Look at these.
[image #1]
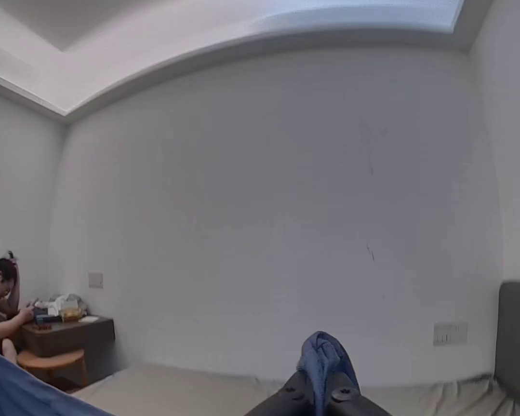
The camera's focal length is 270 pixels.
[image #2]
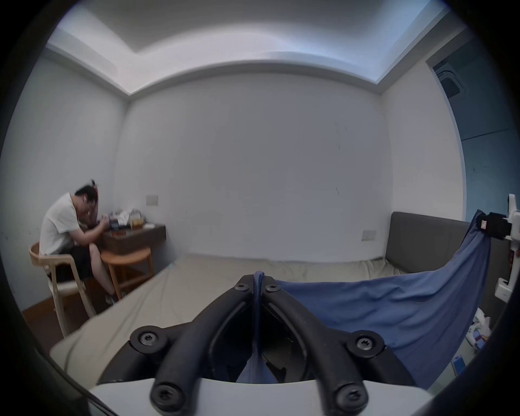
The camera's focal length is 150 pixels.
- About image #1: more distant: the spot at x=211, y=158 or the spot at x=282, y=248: The spot at x=211, y=158.
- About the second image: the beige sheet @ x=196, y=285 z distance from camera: 0.85 metres.
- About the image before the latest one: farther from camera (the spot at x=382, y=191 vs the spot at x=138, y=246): The spot at x=138, y=246.
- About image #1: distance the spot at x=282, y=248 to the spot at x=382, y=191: 0.55 metres.
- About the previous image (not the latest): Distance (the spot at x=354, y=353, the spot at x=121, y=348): 1.48 metres.
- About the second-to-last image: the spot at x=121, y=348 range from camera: 1.55 metres.
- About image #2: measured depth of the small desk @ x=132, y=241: 0.92 metres.
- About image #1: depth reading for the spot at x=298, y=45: 1.50 metres.
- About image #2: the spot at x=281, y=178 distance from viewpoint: 1.26 metres.
